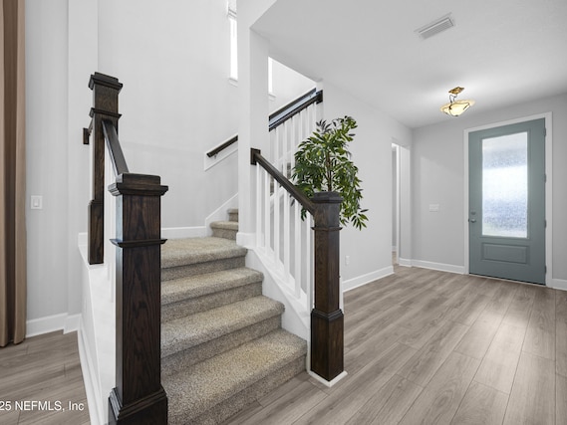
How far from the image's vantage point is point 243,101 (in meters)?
2.40

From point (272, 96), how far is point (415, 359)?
3.73m

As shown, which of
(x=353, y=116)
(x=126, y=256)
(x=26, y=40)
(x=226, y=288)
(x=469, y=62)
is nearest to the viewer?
(x=126, y=256)

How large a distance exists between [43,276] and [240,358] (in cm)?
189

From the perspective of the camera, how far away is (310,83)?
4.39 m

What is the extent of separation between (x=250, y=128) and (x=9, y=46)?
1.89 m

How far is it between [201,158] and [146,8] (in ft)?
5.33

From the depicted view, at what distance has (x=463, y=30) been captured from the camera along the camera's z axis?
2288 millimetres

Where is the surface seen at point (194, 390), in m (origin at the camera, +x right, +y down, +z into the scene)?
(-0.43, 0.86, 1.30)

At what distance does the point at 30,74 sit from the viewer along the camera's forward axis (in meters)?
2.24

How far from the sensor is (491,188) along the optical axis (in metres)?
4.00

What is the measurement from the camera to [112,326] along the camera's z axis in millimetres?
1305

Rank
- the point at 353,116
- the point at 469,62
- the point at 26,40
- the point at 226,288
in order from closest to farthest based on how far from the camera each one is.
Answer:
1. the point at 226,288
2. the point at 26,40
3. the point at 469,62
4. the point at 353,116

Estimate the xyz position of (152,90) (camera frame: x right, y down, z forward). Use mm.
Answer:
(-1401, -1322, 2930)

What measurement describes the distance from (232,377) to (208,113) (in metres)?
2.91

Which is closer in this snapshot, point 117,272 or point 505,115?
point 117,272

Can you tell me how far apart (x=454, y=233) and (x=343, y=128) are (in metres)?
3.19

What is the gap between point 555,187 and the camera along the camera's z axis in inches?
137

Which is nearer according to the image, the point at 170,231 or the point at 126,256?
the point at 126,256

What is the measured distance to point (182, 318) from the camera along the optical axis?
5.52 feet

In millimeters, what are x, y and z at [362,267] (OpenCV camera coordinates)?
(1137, 787, 3789)

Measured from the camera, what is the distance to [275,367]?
1.54 metres

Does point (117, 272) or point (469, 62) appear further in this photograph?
point (469, 62)
